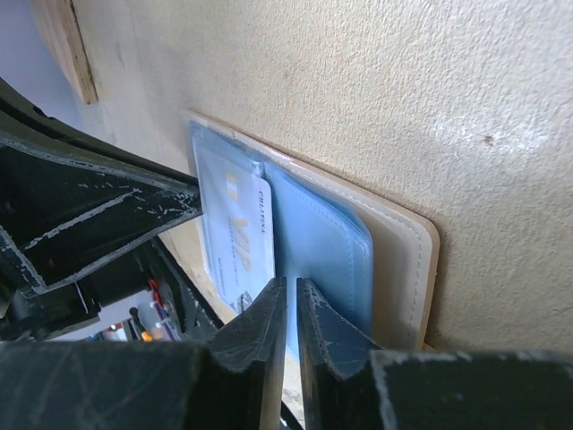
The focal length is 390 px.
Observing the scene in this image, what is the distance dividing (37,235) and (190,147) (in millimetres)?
89

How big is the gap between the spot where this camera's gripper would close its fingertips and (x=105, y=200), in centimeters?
9.3

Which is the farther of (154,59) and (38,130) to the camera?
(154,59)

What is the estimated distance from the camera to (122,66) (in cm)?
28.5

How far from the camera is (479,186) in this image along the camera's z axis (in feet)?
0.26

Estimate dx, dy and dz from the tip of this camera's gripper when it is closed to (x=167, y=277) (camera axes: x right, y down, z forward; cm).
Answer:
(-11.8, 3.3, 23.6)

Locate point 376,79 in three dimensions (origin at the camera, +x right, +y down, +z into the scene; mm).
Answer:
(21, -32, 92)

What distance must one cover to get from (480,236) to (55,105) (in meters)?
0.66

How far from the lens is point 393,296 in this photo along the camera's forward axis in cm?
11.0

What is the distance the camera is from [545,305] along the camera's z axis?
0.08 meters

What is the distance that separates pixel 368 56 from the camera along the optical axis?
9.2cm

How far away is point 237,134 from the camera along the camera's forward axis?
0.16 m

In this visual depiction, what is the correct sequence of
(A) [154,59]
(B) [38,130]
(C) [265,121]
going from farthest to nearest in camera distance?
(A) [154,59] > (B) [38,130] > (C) [265,121]

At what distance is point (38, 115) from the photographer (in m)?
0.17

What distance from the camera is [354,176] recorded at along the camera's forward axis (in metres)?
0.11

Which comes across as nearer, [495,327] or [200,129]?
[495,327]

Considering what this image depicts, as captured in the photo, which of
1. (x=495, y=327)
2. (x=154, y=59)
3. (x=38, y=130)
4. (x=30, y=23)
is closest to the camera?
(x=495, y=327)

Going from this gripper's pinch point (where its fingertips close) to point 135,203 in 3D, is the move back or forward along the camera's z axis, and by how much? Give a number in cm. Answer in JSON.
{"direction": "forward", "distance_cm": 3.2}

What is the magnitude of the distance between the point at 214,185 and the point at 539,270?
0.447 ft

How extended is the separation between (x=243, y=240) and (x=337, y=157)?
0.07 metres

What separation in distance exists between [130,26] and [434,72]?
216mm

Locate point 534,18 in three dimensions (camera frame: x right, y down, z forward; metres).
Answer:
(0.040, -0.031, 0.061)

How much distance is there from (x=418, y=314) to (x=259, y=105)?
90mm

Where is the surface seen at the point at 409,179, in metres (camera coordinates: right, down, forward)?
(0.030, -0.009, 0.094)

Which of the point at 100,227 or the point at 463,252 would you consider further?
the point at 100,227

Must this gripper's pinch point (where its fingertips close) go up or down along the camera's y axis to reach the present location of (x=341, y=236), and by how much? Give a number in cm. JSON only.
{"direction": "up", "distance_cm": 2.2}

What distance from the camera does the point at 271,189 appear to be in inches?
5.64
